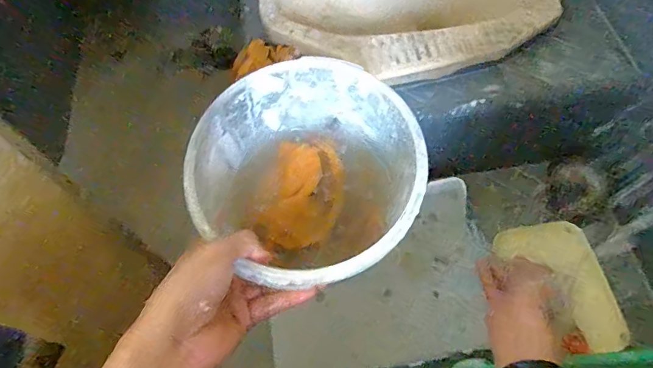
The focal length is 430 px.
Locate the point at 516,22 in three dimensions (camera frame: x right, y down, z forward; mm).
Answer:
(297, -252, 666)

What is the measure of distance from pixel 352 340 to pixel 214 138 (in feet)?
1.365

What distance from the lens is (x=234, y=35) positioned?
3.487 ft

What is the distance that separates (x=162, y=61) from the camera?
1.001 metres

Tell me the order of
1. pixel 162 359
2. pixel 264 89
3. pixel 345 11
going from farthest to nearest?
pixel 345 11
pixel 264 89
pixel 162 359

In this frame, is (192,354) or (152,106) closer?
(192,354)

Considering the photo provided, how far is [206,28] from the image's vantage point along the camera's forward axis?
1.020 metres

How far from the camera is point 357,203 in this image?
46.9 cm

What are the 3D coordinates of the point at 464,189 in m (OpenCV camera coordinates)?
(0.235, 0.010, 0.725)

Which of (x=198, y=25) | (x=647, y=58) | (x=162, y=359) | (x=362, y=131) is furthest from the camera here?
(x=198, y=25)

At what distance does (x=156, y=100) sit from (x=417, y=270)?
2.429 ft

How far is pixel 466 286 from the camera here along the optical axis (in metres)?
0.679

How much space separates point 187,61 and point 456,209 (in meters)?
0.727

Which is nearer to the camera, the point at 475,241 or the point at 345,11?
the point at 475,241

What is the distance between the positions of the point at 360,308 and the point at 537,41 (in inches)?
20.02

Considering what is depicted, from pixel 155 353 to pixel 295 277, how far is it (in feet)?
0.373

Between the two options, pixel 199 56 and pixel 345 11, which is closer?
pixel 345 11

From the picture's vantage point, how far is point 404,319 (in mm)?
680

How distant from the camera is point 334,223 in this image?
0.463 metres

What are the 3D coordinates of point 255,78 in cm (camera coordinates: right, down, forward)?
(-6.9, -10.2, 41.2)

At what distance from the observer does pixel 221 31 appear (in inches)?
41.26

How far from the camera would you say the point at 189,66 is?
3.424 ft

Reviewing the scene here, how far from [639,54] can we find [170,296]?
2.461 ft
